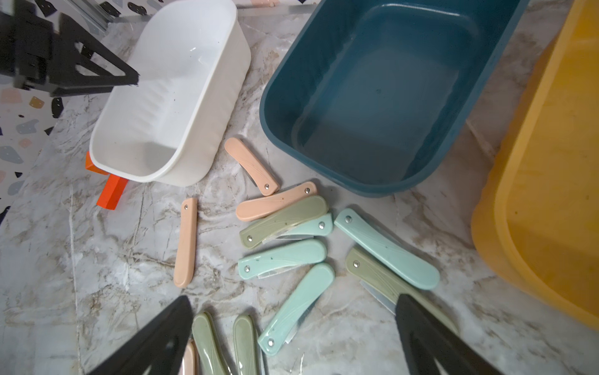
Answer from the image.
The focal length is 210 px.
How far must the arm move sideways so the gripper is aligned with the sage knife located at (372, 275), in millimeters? 68 millimeters right to line up with the sage knife located at (372, 275).
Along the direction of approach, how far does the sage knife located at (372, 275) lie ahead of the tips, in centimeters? The sage knife located at (372, 275) is 7.3 centimeters ahead.
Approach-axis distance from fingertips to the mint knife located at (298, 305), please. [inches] Close to 2.7 inches.
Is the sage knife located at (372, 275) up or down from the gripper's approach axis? In gripper coordinates, pointing straight at the sage knife located at (372, 275) requires the gripper to move down.
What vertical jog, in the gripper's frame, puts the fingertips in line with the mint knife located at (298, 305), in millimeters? In gripper coordinates, the vertical correction needed to align with the mint knife located at (298, 305) is 96 millimeters down.
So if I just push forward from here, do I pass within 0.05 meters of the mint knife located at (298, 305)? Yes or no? no
